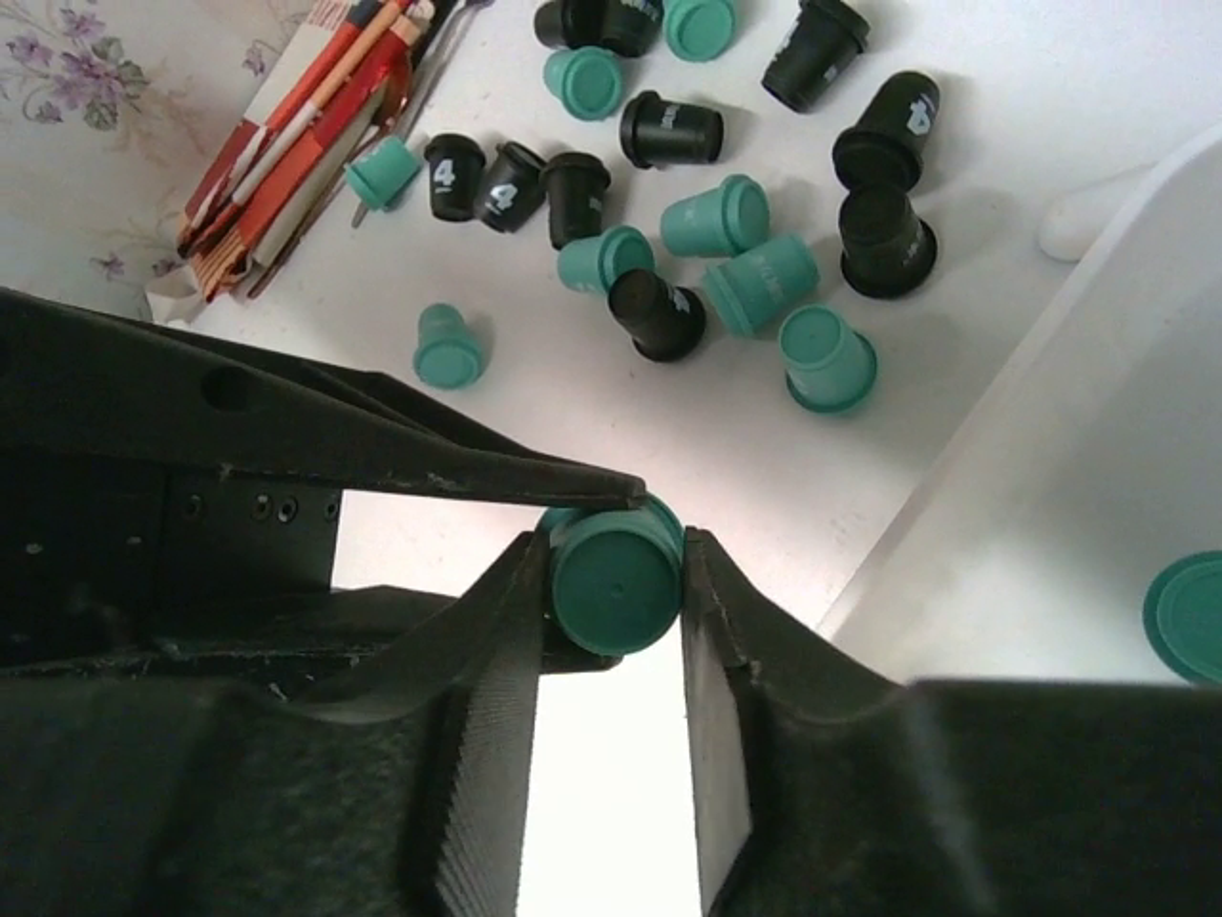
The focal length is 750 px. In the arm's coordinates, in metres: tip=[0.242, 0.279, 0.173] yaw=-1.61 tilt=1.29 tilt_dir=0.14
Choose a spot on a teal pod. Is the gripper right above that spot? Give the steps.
Teal pod: pixel (617, 562)
Going straight down, the gripper lands at: (588, 553)
Error right in the image ≈ 0.008 m
Error up in the image ≈ -0.003 m
Image right, in the arm's axes = (cos(yaw), sin(yaw)) = (cos(-1.61), sin(-1.61)) = (-0.039, -0.999)
Image up, in the arm's axes = (-sin(yaw), cos(yaw)) = (0.999, -0.039)
Move = error right × image right + error up × image up = 0.008 × (-0.039, -0.999) + (-0.003) × (0.999, -0.039) = (-0.003, -0.008) m
Target = tip + move = (0.242, 0.279) + (-0.003, -0.008) = (0.239, 0.271) m
Distance to move = √((-0.003)² + (-0.008)²) = 0.009 m
Lined up (within 0.02 m)? 0.009 < 0.02, so yes
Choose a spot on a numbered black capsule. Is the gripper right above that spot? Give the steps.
Numbered black capsule: pixel (455, 157)
Going straight down, the gripper lands at: (588, 553)
Error right in the image ≈ -0.179 m
Error up in the image ≈ 0.283 m
Image right, in the arm's axes = (cos(yaw), sin(yaw)) = (cos(-1.61), sin(-1.61)) = (-0.039, -0.999)
Image up, in the arm's axes = (-sin(yaw), cos(yaw)) = (0.999, -0.039)
Move = error right × image right + error up × image up = -0.179 × (-0.039, -0.999) + 0.283 × (0.999, -0.039) = (0.290, 0.168) m
Target = tip + move = (0.242, 0.279) + (0.290, 0.168) = (0.532, 0.447) m
Distance to move = √(0.290² + 0.168²) = 0.335 m
Lined up (within 0.02 m)? 0.335 ≥ 0.02, so no
